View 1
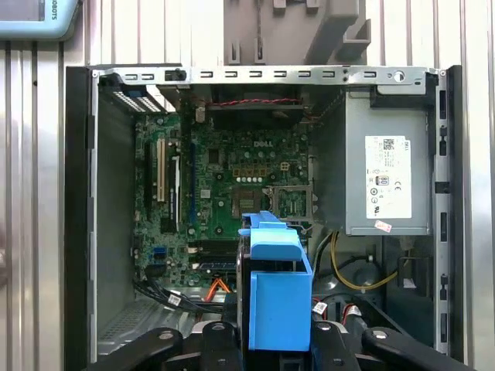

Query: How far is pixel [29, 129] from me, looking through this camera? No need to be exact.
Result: Around 46 cm.
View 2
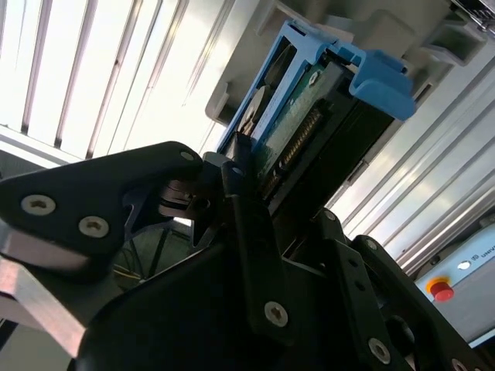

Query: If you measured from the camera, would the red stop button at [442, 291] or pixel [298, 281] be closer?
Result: Pixel [298, 281].
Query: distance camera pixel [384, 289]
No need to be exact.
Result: Around 11 cm.
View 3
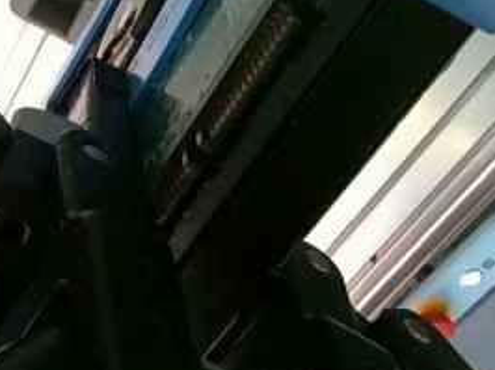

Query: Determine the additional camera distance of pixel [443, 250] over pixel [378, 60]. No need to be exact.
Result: Around 57 cm.
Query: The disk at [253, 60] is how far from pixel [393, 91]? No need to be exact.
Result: Around 2 cm.
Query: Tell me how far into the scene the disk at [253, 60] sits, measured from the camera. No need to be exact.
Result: Around 11 cm.
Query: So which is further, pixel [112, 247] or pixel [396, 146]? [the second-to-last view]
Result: Pixel [396, 146].
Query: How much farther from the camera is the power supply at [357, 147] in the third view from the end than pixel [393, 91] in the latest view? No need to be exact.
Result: 18 cm.
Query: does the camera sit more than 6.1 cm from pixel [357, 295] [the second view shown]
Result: Yes.
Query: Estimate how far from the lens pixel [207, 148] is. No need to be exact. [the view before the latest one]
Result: Around 39 cm.
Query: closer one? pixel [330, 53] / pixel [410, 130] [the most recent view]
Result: Pixel [330, 53].
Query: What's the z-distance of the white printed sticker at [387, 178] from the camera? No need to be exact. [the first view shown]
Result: Around 29 cm.
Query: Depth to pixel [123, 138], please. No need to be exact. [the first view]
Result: Around 40 cm.
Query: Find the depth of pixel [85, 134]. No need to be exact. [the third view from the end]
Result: Around 28 cm.
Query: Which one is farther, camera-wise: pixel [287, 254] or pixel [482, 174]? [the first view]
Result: Pixel [482, 174].
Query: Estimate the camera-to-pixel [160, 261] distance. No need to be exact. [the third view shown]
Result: Around 9 cm.
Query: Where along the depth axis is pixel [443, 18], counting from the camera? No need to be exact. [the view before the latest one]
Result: Around 31 cm.
